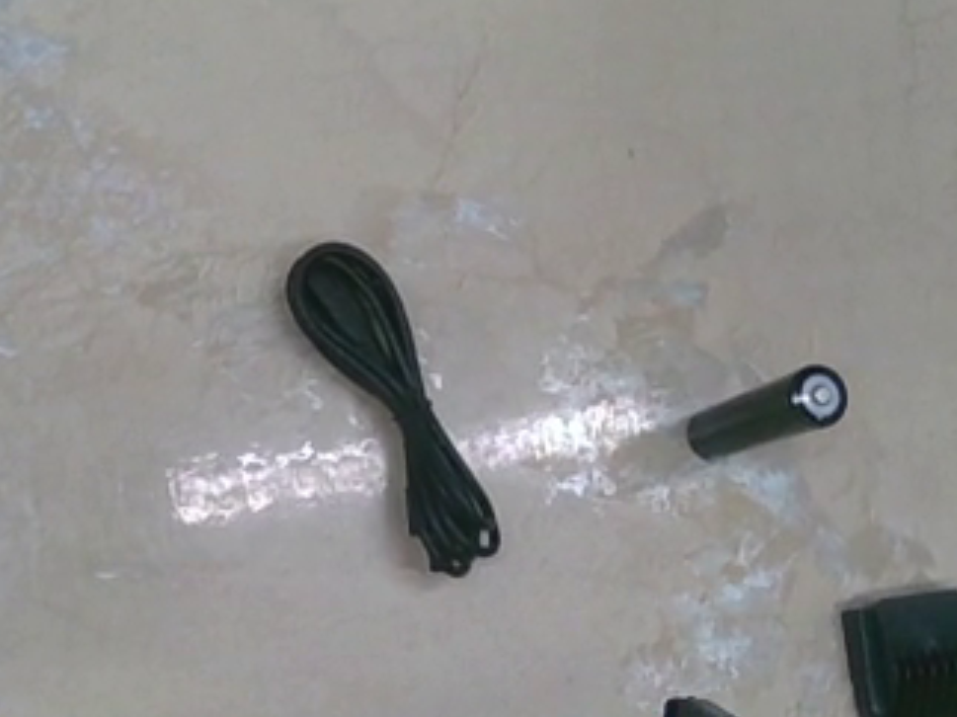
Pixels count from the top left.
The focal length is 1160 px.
Is a small rightward camera yaw a good way to centre the short black cylinder seen at (x=804, y=401)?
Answer:
yes
If a level laser beam moves upward across the image from its bottom, which of the square black comb guard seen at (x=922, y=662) or the short black cylinder seen at (x=804, y=401) does it cross first?
Answer:
the square black comb guard
Is the square black comb guard less or more of a hazard to an arm working on the right side of the view than to one on the left?
Answer:
more
